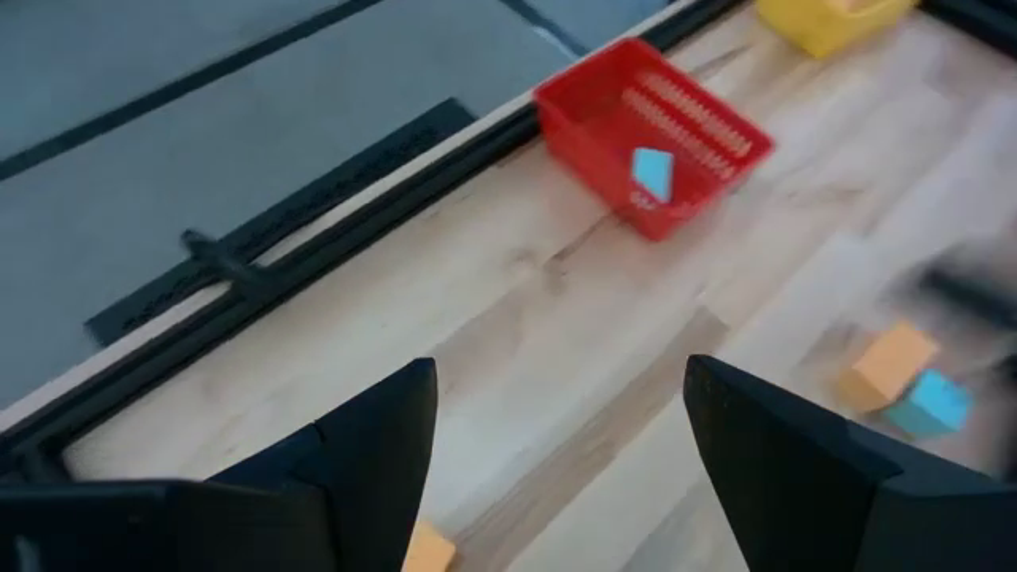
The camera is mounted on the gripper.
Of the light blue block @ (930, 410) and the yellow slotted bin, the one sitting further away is the yellow slotted bin.
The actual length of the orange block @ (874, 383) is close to 67 mm.
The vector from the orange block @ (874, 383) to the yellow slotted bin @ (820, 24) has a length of 356 mm.
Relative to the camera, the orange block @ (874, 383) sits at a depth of 323 mm.
